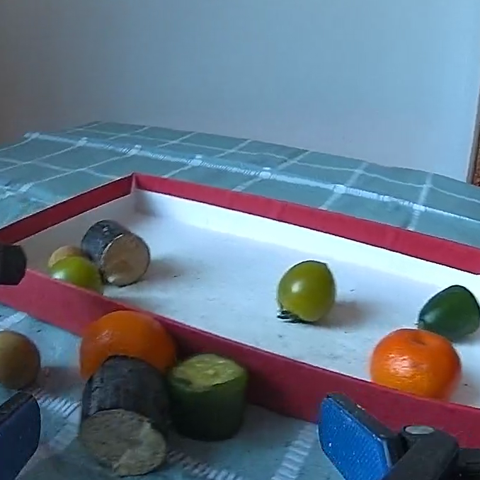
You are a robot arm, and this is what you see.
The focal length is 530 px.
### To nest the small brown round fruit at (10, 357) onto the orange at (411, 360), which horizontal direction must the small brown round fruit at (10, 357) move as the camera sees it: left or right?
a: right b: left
a

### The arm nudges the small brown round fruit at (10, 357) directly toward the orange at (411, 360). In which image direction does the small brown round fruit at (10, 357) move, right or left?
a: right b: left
a

